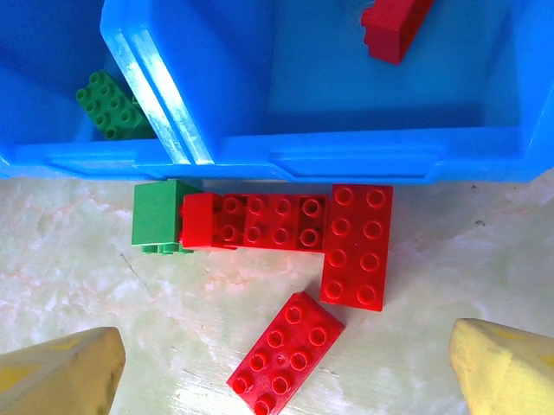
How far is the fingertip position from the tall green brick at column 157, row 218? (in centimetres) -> 13.6cm
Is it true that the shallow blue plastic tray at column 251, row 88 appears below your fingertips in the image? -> no
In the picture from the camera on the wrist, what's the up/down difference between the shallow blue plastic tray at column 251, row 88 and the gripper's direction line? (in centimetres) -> 5.3cm up
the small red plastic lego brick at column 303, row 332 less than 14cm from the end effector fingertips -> yes
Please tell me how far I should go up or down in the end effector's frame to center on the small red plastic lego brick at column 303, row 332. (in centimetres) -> 5.9cm down
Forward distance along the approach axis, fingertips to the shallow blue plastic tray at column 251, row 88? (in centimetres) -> 14.1cm
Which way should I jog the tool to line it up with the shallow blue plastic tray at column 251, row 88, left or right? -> left
